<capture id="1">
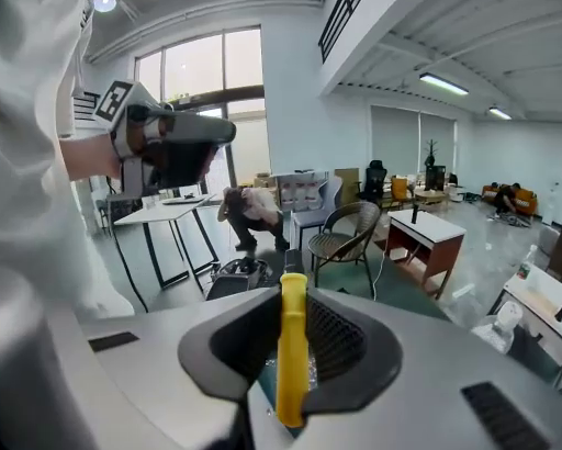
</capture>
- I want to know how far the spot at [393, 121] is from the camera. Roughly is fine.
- Close to 3.2 m.
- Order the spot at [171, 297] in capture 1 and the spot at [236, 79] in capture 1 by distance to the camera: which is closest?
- Looks like the spot at [171, 297] in capture 1.
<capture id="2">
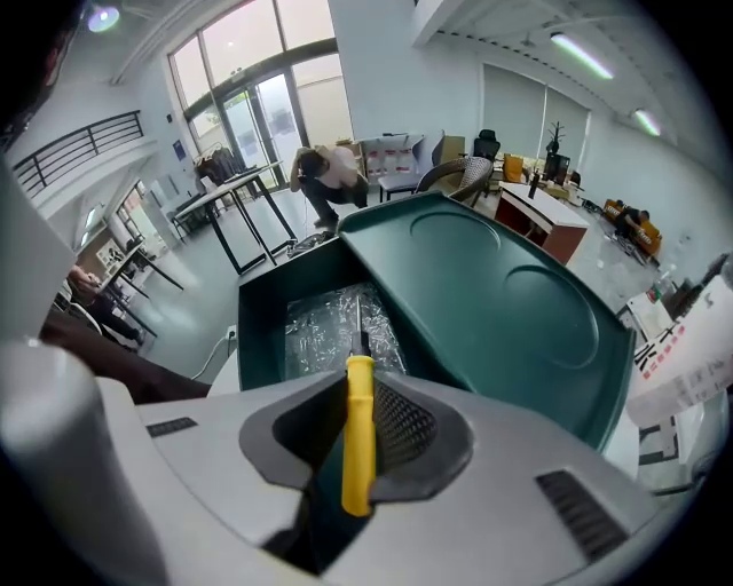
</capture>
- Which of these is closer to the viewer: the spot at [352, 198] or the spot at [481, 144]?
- That would be the spot at [352, 198].
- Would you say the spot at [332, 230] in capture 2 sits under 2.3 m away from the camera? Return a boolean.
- true
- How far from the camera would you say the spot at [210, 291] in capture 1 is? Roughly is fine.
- Somewhere near 1.3 m.
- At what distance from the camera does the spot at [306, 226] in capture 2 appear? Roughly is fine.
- 2.0 m from the camera.
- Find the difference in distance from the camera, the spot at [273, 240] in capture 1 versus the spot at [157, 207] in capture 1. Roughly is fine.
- About 0.8 m further away.
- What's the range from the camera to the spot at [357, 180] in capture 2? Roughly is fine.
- That's 1.3 m.
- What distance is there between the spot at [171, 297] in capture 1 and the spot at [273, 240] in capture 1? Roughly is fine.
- Best guess: 1.4 m.
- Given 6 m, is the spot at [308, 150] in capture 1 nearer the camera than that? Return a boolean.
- true
